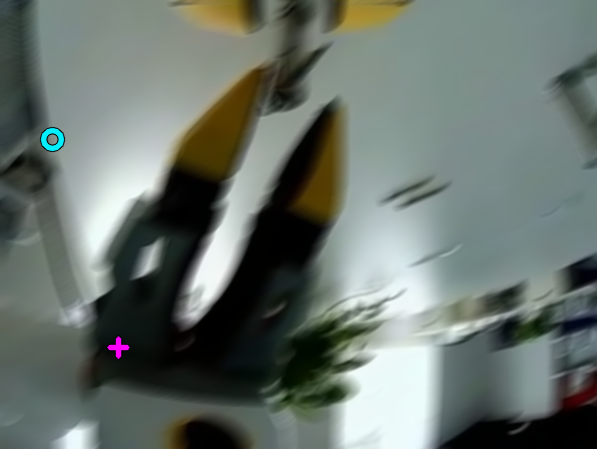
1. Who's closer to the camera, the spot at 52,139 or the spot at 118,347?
The spot at 118,347
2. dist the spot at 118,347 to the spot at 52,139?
264 millimetres
